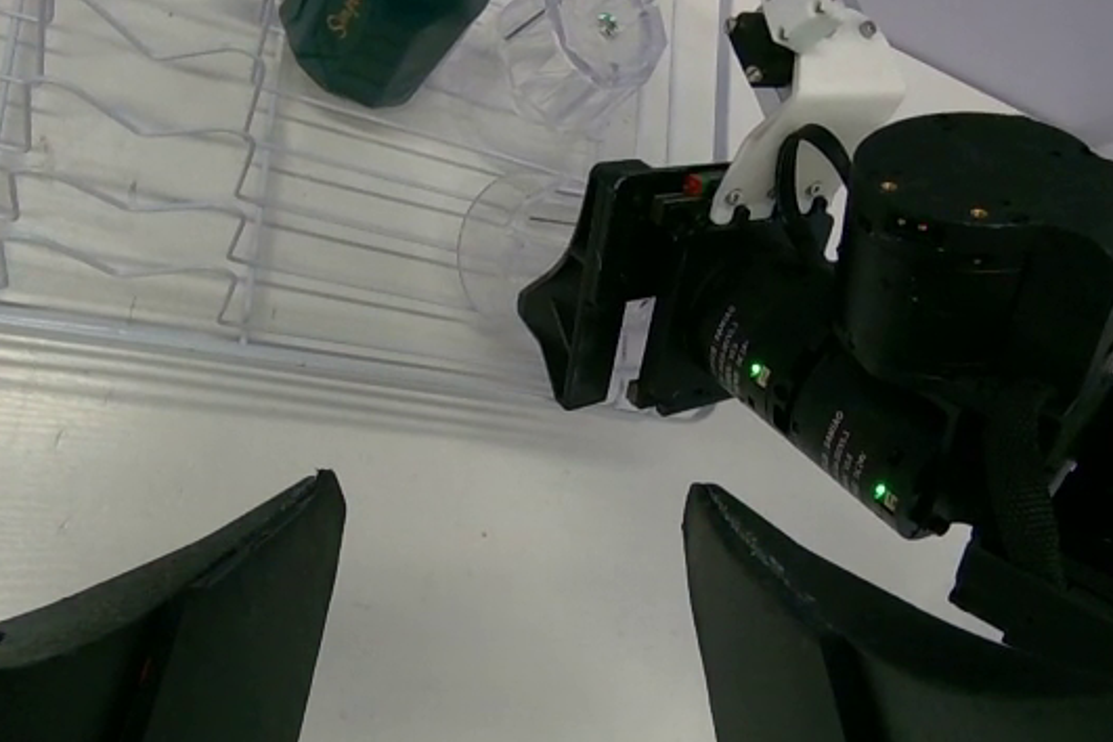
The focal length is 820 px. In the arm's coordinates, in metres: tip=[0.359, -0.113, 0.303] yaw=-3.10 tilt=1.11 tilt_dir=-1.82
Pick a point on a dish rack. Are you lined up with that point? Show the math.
Dish rack: pixel (116, 164)
Spot straight below the gripper: (236, 508)
Gap right in the image ~ -0.067 m
Gap up in the image ~ 0.160 m
Image right, in the arm's axes = (cos(yaw), sin(yaw)) = (cos(-3.10), sin(-3.10)) = (-0.999, -0.042)
Image up, in the arm's axes = (-sin(yaw), cos(yaw)) = (0.042, -0.999)
Move = gap right * image right + gap up * image up = -0.067 * (-0.999, -0.042) + 0.160 * (0.042, -0.999) = (0.074, -0.157) m
Goal = tip + move = (0.359, -0.113) + (0.074, -0.157) = (0.433, -0.270) m
Length of the move = sqrt(0.074**2 + (-0.157)**2) = 0.174 m
Lined up (within 0.02 m)? 0.174 >= 0.02, so no
